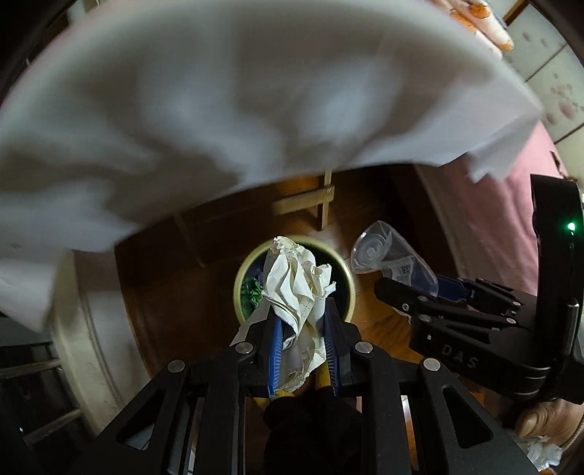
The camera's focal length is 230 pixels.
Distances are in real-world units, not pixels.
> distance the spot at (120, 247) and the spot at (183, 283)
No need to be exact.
Around 28 cm
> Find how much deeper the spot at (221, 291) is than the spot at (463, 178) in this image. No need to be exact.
Around 30 cm
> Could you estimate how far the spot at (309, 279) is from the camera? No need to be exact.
Around 12 cm
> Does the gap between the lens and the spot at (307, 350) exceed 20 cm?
No
